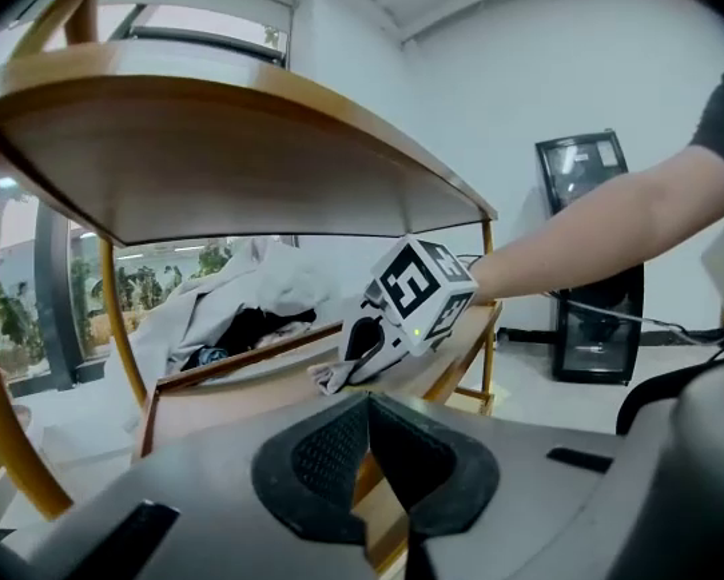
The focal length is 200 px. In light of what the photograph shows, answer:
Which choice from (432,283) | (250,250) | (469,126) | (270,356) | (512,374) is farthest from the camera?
(469,126)

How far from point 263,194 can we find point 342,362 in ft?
0.668

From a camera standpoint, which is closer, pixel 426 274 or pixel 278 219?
pixel 426 274

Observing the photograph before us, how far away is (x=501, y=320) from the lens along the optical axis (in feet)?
3.792

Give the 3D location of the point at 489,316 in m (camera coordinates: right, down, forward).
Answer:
(0.256, 0.051, 0.362)

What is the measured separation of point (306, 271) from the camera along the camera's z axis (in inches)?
21.67

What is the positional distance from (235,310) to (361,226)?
0.336 meters

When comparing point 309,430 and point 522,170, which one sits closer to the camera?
point 309,430

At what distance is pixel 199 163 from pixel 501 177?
1458mm

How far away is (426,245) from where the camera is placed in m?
0.176

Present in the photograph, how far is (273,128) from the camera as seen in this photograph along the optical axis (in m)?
0.078

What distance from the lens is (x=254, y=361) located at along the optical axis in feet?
1.011

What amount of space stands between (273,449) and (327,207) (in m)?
0.242

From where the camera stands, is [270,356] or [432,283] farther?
[270,356]

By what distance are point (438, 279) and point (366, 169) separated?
102 millimetres

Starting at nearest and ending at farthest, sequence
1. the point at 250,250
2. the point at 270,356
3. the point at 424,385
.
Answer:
the point at 424,385 < the point at 270,356 < the point at 250,250

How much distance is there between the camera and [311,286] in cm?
55.7

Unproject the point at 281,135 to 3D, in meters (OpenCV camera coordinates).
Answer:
(-0.041, -0.079, 0.085)

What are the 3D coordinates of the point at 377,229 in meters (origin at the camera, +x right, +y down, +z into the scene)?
(0.035, -0.138, 0.444)

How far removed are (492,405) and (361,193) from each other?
625 mm

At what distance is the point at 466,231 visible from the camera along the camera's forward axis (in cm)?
111.6

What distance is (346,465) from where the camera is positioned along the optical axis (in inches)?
2.96

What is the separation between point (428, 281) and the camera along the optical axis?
0.525ft
